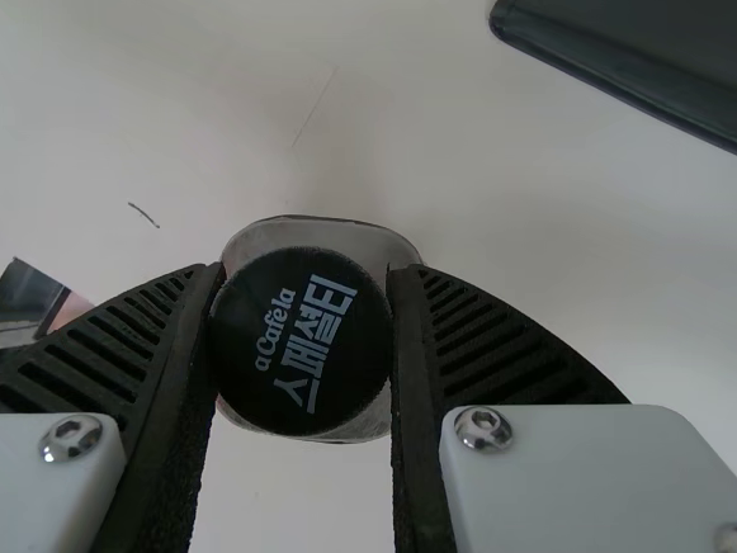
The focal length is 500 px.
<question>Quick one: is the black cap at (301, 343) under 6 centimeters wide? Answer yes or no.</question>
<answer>Yes</answer>
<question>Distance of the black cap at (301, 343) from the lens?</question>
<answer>~0.093 meters</answer>
